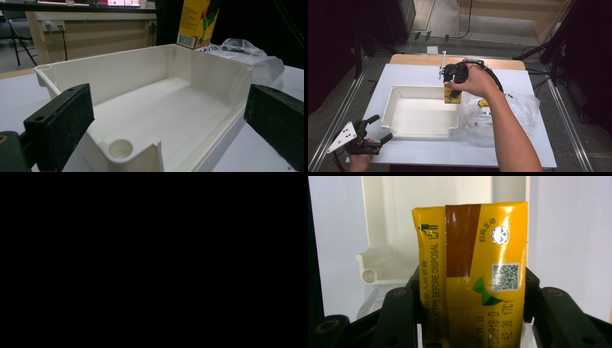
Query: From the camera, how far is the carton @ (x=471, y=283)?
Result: Roughly 2.6 inches.
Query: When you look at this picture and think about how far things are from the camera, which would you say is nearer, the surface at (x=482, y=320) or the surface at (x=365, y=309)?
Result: The surface at (x=482, y=320).
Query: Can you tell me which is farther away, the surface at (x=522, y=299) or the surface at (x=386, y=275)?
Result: The surface at (x=386, y=275).
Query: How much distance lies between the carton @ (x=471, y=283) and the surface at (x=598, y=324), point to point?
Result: Roughly 2.1 inches.
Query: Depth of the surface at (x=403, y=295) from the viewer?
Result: Roughly 2.8 inches.
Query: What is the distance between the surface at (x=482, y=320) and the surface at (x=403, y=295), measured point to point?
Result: Roughly 1.5 inches.
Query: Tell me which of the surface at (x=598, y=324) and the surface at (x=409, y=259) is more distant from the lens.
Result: The surface at (x=409, y=259).
